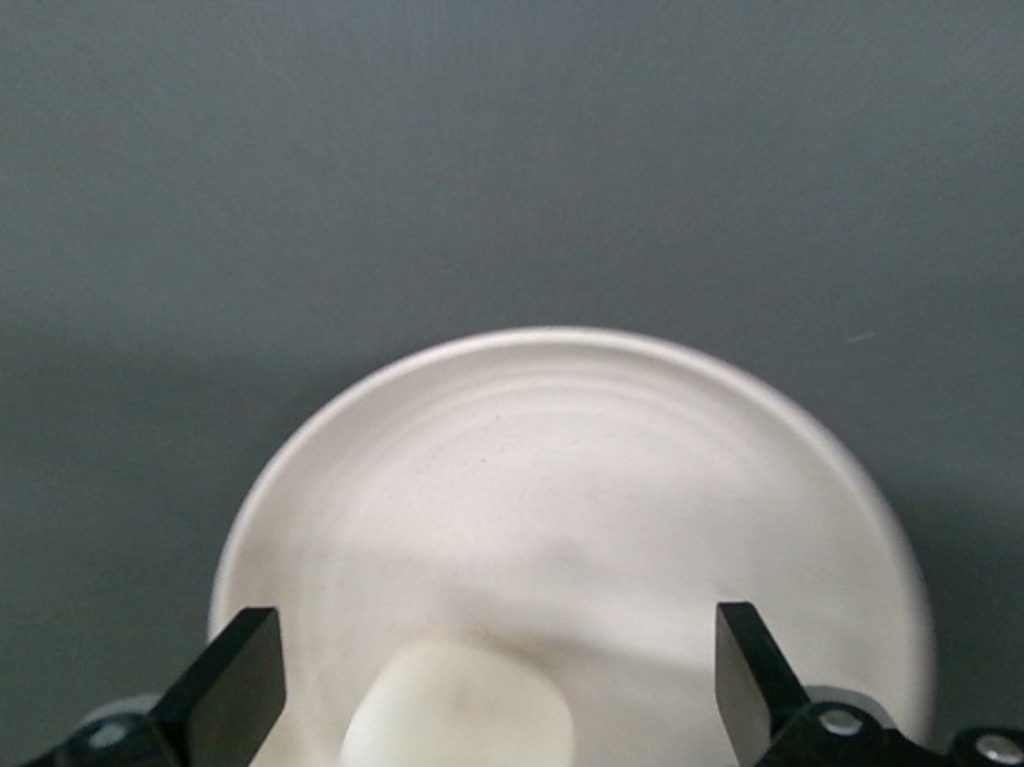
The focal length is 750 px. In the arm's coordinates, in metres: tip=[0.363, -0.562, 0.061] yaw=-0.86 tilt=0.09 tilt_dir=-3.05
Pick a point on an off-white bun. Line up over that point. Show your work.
Off-white bun: at (457, 735)
Spot straight below the gripper: (523, 553)
Offset right in the picture: about -0.020 m
Offset up in the picture: about -0.051 m
Picture right, in the arm's axes = (cos(yaw), sin(yaw)) = (cos(-0.86), sin(-0.86)) = (0.652, -0.758)
Picture up, in the arm's axes = (-sin(yaw), cos(yaw)) = (0.758, 0.652)
Move = offset right * picture right + offset up * picture up = -0.020 * (0.652, -0.758) + (-0.051) * (0.758, 0.652) = (-0.052, -0.018) m
New position = tip + move = (0.363, -0.562) + (-0.052, -0.018) = (0.311, -0.580) m
Length of the move = sqrt((-0.052)^2 + (-0.018)^2) = 0.055 m
Lined up already (within 0.02 m)? 0.055 >= 0.02, so no
